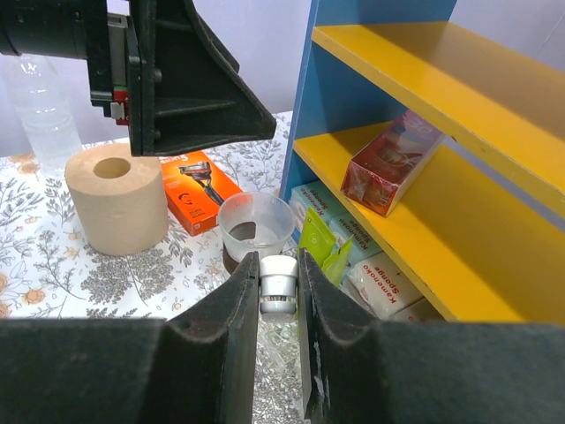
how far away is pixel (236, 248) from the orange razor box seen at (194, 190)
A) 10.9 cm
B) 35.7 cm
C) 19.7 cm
C
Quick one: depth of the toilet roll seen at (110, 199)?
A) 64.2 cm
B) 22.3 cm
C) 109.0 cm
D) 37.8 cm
D
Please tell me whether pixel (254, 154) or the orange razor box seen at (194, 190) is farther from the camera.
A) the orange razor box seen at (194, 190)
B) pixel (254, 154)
B
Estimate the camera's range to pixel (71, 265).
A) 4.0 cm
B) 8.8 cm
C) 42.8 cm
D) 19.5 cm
C
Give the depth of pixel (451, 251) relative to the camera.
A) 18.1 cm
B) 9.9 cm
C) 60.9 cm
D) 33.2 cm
D
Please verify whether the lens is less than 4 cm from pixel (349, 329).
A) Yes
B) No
B
